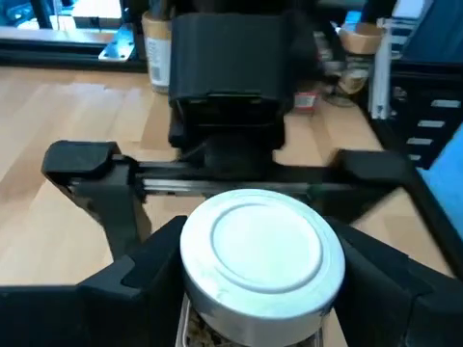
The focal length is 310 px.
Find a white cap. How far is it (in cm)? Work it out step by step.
Location: (262, 251)
Edge pixels: (181, 253), (342, 253)
Span in pixels = 342 - 181 = 161 px
Physical span ~ 4.3 cm
Distance = focal length * physical span / span in pixels = 310 * 4.3 / 161 = 8.3 cm
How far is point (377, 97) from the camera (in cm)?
46.5
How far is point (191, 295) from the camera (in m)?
0.079
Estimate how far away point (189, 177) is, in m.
0.161
